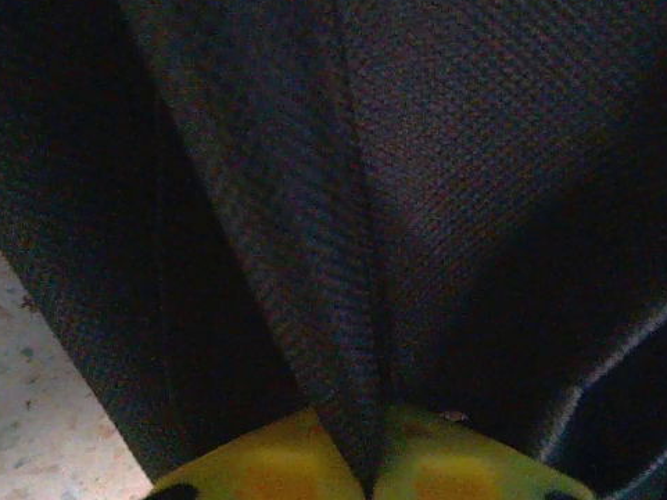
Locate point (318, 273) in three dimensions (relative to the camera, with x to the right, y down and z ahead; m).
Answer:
(-0.002, 0.003, 0.063)

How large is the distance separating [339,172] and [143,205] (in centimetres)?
3.0

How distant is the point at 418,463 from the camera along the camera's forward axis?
0.070 metres

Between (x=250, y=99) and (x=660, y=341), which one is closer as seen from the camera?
(x=250, y=99)

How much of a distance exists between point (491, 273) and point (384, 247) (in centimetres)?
1.6

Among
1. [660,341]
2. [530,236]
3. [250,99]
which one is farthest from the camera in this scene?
[660,341]

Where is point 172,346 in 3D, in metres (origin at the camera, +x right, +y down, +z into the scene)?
(-0.024, 0.015, 0.083)

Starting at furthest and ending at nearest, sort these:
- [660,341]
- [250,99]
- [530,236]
[660,341] → [530,236] → [250,99]

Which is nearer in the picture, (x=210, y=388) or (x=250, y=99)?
(x=250, y=99)

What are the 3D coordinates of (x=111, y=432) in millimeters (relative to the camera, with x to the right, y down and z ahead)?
(-39, 32, 97)

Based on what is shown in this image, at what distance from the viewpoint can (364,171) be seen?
0.068 meters

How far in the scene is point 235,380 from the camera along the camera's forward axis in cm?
8.5

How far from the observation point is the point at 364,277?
0.070 metres

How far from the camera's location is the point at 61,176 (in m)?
0.069

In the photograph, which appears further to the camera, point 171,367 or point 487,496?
point 171,367

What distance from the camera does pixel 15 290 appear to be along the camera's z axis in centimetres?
8.0

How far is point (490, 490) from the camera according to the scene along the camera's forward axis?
63 millimetres

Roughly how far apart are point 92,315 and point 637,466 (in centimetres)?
9.6

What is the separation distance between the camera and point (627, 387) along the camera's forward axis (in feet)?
0.317

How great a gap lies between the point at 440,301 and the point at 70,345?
52 millimetres

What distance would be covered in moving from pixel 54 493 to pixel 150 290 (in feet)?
0.135

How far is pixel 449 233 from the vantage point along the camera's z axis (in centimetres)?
7.3
